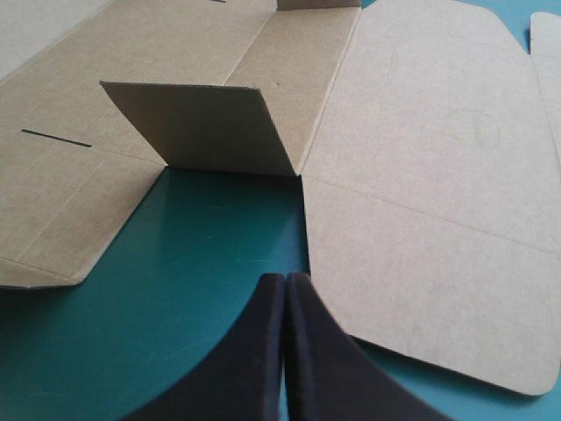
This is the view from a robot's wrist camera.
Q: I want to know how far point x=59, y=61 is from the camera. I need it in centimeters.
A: Its depth is about 41.0 cm.
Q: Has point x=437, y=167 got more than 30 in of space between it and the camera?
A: no
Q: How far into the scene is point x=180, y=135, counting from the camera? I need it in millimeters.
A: Roughly 274 mm from the viewpoint.
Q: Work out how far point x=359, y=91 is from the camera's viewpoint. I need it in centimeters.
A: Close to 38.9 cm.
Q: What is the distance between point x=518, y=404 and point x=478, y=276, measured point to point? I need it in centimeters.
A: approx 7.2 cm
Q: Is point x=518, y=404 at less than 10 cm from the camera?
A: no
